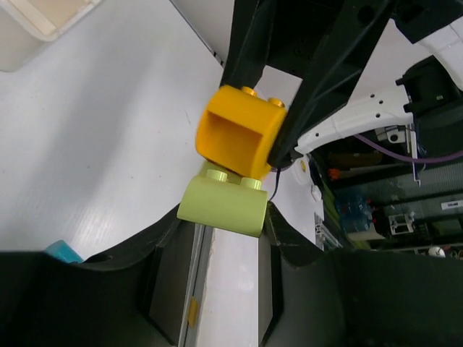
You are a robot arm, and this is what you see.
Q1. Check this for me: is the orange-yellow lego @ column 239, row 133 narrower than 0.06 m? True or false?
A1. true

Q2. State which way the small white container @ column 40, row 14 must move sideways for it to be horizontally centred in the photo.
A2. right

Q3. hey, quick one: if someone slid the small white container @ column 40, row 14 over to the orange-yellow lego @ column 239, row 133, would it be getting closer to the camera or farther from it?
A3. closer

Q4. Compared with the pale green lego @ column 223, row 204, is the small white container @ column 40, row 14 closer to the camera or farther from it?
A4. farther

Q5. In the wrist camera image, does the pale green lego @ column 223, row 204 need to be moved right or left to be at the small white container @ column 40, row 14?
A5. left

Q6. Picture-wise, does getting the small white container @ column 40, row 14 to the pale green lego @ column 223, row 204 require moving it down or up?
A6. down

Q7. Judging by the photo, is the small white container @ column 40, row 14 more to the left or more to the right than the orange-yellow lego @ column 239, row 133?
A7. left

